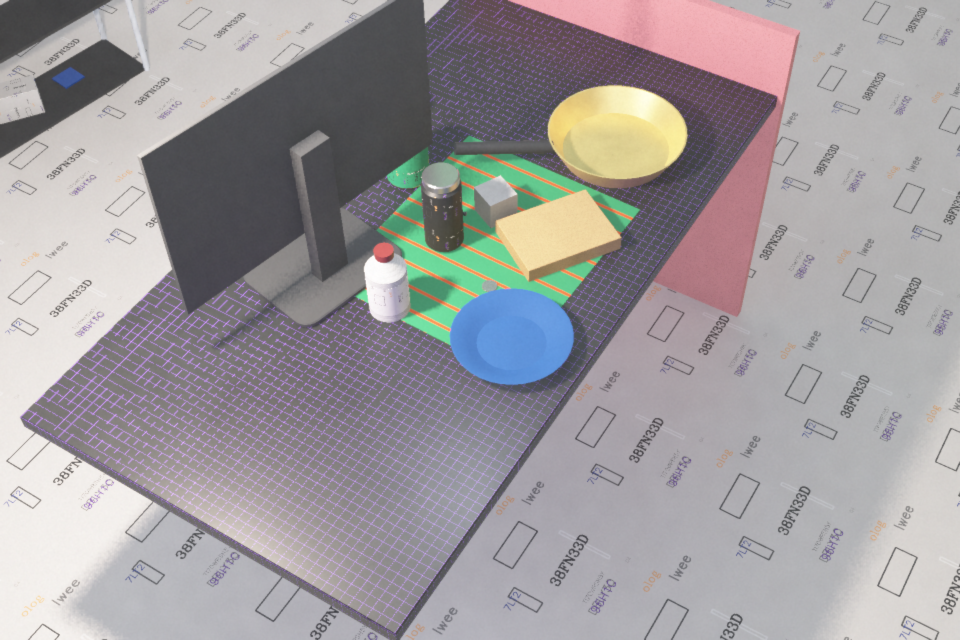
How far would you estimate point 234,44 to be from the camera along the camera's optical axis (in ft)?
11.25

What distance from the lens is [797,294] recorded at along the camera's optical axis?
2818mm

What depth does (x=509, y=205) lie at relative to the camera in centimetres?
209.3

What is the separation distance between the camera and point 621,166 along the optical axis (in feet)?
7.19

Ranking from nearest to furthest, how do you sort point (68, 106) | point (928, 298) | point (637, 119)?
1. point (637, 119)
2. point (928, 298)
3. point (68, 106)

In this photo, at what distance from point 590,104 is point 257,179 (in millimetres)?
711

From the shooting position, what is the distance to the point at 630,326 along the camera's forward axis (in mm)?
2769

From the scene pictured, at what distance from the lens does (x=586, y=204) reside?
2.10m

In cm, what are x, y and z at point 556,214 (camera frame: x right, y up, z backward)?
(12.6, 17.3, -208.7)

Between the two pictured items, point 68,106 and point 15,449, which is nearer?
point 15,449

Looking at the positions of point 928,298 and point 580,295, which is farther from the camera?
point 928,298

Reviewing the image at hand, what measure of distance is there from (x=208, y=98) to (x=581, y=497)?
1.51m

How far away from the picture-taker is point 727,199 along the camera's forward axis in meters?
2.55

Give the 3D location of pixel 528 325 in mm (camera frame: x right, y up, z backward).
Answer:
(75, -9, -1966)

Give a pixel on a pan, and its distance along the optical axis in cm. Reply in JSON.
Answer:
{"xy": [605, 136], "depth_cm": 224.2}

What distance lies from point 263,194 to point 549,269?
47.5 cm

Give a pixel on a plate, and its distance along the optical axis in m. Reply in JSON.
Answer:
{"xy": [511, 336], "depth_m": 1.953}

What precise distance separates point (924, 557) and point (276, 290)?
1.32 meters

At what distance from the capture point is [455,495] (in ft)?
5.83
